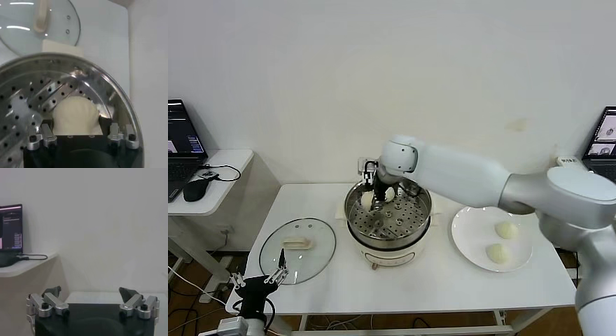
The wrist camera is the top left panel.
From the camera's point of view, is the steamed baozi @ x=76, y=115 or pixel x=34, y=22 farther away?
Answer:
pixel x=34, y=22
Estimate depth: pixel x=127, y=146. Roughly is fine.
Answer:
roughly 0.16 m
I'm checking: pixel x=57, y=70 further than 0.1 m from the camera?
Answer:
yep
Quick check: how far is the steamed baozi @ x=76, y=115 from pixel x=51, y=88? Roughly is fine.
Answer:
roughly 0.09 m
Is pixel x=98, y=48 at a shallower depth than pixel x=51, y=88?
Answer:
nope
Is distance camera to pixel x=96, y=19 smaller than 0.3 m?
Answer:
nope
